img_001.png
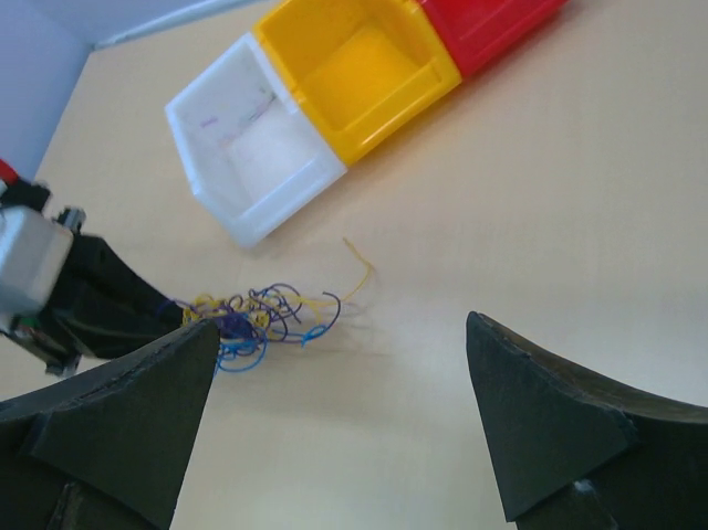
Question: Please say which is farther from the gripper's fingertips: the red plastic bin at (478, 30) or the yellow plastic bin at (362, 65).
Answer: the yellow plastic bin

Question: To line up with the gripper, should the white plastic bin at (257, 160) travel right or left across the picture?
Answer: right

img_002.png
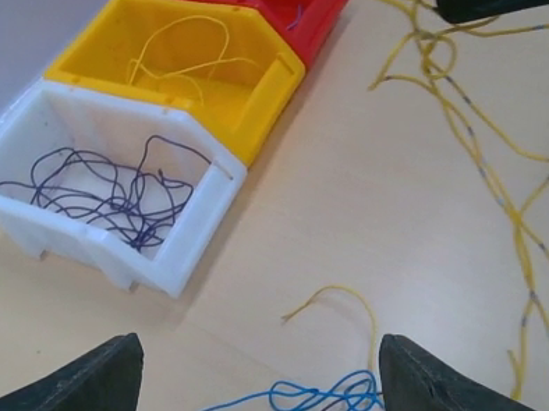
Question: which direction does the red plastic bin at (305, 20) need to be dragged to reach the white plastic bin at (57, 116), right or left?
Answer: left

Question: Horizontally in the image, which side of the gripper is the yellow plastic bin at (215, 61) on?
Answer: left

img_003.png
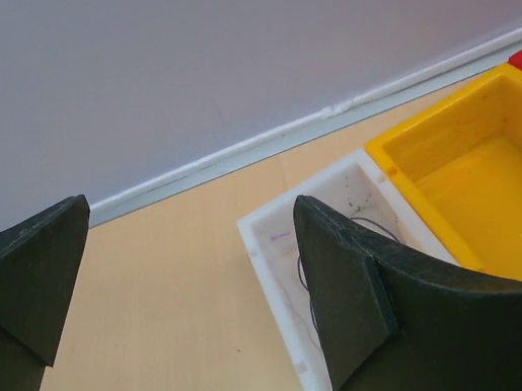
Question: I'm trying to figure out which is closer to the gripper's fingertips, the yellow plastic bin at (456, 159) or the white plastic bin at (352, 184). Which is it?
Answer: the white plastic bin

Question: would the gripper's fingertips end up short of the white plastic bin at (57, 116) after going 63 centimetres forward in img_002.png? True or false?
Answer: false

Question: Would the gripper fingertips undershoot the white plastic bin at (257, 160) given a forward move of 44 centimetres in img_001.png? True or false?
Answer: false

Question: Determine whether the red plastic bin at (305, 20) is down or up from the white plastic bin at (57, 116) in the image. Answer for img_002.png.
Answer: up

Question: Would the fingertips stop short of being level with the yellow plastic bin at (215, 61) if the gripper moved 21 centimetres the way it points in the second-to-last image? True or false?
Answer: true

